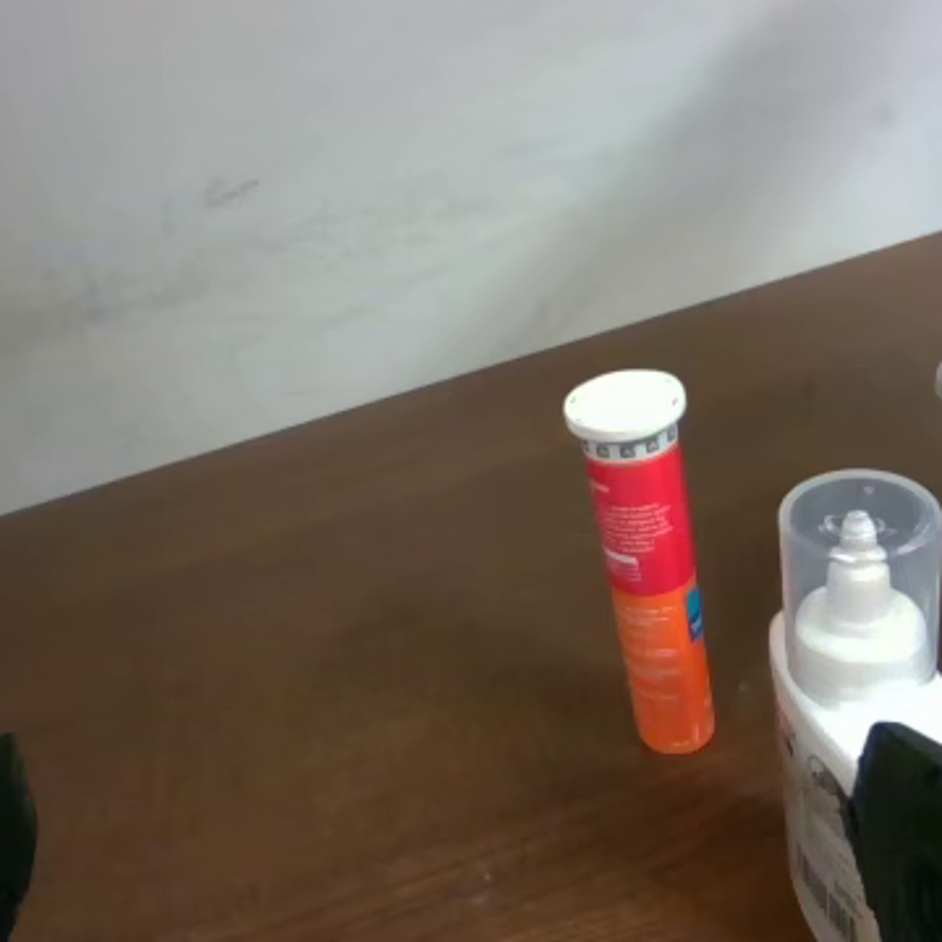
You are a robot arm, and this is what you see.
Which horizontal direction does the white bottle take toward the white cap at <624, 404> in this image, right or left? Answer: Left.
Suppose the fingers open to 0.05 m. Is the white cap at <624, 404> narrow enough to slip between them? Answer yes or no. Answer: Yes.
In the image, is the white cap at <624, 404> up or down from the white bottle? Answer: Up.
